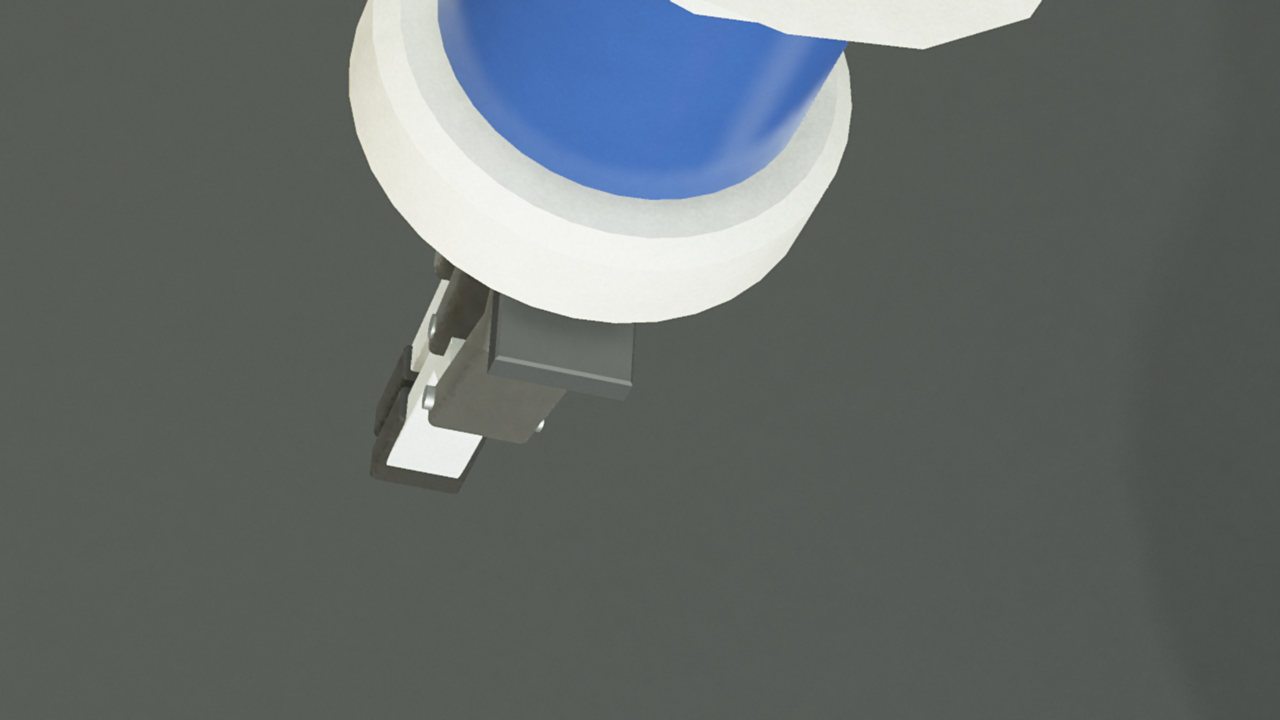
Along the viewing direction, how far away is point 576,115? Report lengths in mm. 642mm.
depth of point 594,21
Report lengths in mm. 624mm.
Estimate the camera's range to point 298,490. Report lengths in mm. 1165mm.
